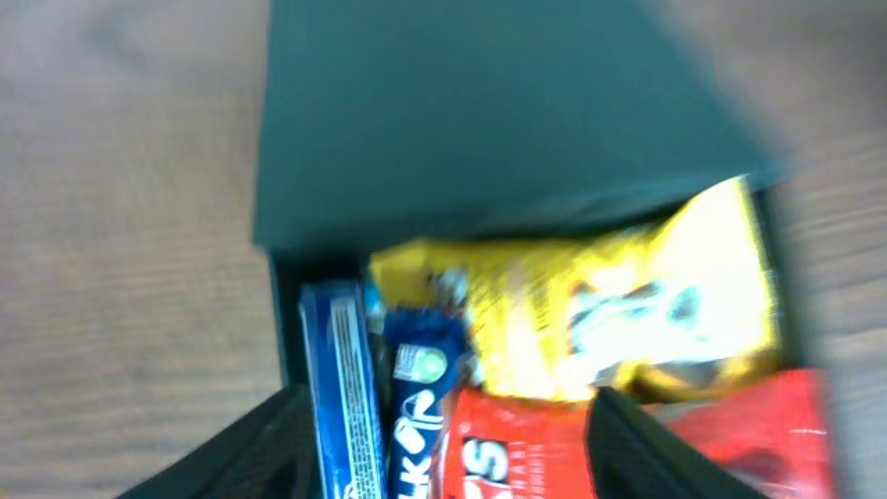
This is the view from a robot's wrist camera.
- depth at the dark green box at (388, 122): 18.5 cm.
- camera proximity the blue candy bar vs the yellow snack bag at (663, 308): The blue candy bar.
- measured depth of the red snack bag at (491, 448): 17.4 cm.
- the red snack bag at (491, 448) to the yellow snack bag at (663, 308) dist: 9.3 cm.
